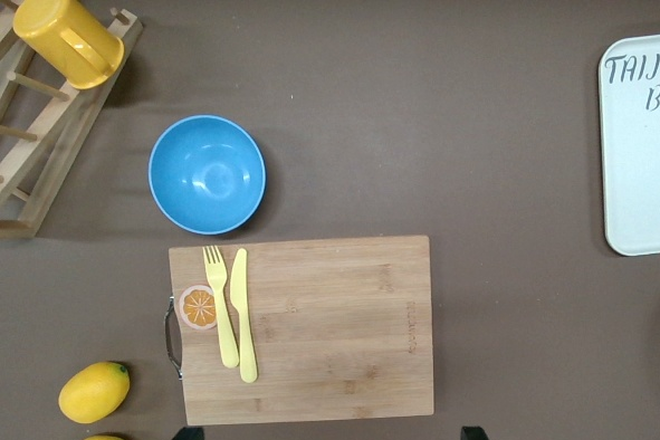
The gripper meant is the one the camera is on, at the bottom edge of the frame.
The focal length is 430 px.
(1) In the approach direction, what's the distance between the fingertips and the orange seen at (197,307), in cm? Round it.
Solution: 38 centimetres
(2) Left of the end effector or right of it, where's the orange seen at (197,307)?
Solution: Left
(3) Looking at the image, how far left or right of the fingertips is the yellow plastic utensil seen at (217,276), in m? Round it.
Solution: Left 0.17 metres
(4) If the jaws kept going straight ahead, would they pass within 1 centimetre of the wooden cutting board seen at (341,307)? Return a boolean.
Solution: False
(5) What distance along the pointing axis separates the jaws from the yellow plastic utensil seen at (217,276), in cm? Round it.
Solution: 38 centimetres
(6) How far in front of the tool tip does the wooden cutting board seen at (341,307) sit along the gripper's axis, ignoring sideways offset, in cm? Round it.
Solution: 39 centimetres
